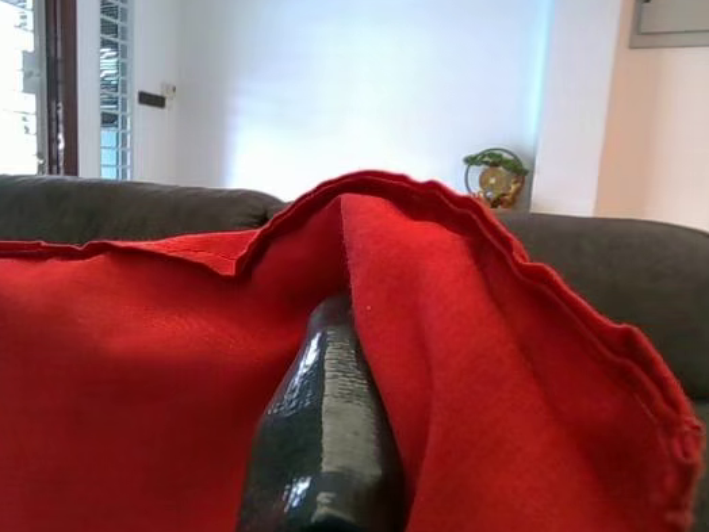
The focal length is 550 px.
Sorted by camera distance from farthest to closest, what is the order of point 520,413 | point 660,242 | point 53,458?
1. point 660,242
2. point 53,458
3. point 520,413

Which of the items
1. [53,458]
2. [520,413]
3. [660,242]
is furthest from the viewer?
[660,242]

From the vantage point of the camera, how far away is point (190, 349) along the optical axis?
99 mm

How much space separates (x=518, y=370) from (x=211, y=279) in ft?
0.212

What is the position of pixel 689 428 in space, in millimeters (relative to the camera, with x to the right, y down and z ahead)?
(38, 18, 63)

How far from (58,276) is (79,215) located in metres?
0.953

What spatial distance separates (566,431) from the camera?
0.063 m

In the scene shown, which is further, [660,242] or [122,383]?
[660,242]

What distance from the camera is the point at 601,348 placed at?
6.4 centimetres

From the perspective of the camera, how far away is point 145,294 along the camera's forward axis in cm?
10.7

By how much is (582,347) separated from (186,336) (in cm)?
6.8

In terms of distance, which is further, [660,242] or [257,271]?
[660,242]

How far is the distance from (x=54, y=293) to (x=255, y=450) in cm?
6.8

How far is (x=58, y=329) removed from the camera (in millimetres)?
103

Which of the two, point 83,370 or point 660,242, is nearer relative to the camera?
point 83,370

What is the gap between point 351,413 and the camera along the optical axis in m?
0.059

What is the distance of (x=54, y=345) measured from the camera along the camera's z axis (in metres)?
0.102

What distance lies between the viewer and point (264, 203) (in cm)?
91.6

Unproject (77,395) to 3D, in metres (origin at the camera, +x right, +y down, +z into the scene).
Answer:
(-0.051, 0.024, 0.100)

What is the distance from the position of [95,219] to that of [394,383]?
3.262ft

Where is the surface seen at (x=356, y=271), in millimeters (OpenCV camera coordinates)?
(0, 1, 80)

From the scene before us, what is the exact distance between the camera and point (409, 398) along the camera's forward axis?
6.4 cm

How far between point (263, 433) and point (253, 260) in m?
0.049
